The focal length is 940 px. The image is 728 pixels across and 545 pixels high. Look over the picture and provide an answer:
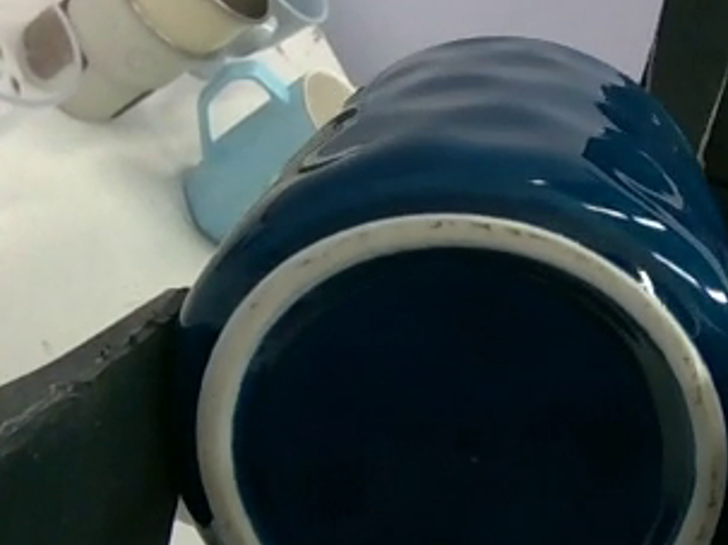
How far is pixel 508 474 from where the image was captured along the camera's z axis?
115mm

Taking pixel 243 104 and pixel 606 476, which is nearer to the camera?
pixel 606 476

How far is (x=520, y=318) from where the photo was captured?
109 mm

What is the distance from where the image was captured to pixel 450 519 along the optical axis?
4.66 inches

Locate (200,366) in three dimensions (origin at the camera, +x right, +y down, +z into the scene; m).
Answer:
(-0.019, 0.011, 0.120)

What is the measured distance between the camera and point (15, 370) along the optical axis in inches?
17.62

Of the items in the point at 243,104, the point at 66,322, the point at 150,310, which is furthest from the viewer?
the point at 243,104

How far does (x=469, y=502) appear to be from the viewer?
0.385 ft

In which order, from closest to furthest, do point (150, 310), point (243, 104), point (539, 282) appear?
point (539, 282) < point (150, 310) < point (243, 104)

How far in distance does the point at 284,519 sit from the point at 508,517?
2.8cm

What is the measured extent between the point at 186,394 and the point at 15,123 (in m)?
0.323

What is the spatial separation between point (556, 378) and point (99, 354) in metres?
0.055

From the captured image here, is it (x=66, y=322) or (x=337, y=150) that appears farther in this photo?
(x=66, y=322)

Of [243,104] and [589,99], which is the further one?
[243,104]

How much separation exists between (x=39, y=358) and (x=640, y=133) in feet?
1.243

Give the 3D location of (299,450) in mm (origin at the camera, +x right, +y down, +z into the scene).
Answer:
(-7, 21, 119)

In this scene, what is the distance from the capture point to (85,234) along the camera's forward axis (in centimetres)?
51.9

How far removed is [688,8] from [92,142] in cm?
40.8

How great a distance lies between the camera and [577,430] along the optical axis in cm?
11.2

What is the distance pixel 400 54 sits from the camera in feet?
2.990

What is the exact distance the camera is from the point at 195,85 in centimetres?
66.4

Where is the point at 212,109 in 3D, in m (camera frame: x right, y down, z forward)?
(-0.102, -0.113, 0.664)

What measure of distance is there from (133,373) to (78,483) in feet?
0.066
